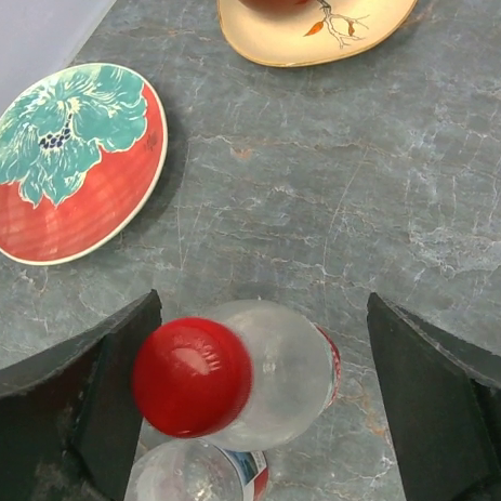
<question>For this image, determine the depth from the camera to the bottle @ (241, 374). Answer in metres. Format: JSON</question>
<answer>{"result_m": 0.115}</answer>
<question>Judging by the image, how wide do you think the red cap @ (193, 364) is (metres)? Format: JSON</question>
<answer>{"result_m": 0.032}</answer>
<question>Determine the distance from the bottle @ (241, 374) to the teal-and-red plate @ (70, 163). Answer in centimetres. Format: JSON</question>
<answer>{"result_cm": 39.0}</answer>
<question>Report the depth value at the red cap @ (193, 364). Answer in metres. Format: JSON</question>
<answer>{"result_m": 0.110}</answer>
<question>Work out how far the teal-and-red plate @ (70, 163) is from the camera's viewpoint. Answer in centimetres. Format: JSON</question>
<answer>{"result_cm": 43.0}</answer>
